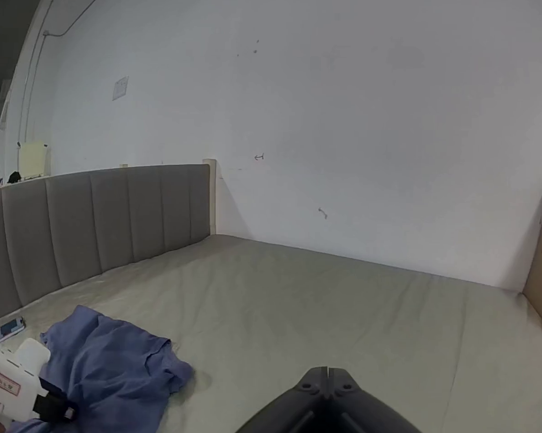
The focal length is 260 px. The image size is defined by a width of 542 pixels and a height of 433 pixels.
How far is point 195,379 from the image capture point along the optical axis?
1.224 ft

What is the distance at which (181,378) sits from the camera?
372 mm

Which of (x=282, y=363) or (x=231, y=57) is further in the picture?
(x=231, y=57)

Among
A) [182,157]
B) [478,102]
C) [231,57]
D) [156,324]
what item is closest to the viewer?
[156,324]

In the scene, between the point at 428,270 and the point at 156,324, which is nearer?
the point at 156,324

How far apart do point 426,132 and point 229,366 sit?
99.1 centimetres

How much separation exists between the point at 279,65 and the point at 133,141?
3.825 ft

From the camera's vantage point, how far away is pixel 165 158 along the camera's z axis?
60.47 inches

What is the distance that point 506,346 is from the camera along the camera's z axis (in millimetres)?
385

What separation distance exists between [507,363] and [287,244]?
987 mm

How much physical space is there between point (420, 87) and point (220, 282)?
100.8 centimetres

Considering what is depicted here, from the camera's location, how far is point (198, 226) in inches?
49.54

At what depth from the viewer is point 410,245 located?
3.038 feet

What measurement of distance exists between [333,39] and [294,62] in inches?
7.85

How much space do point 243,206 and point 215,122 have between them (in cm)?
46.8

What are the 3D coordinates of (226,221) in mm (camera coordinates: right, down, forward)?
(-235, 22, 1362)

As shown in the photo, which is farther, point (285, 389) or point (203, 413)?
point (285, 389)

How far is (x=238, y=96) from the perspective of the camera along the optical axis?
4.044ft

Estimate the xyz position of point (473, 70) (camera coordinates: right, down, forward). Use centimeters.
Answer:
(72.5, -61.8, 70.6)

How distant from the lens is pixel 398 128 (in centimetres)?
89.7

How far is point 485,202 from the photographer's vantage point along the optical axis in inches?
29.71

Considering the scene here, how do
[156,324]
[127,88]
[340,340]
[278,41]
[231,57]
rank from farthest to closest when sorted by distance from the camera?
1. [127,88]
2. [231,57]
3. [278,41]
4. [156,324]
5. [340,340]

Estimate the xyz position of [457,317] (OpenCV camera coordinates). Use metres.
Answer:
(0.500, 0.264, 0.538)
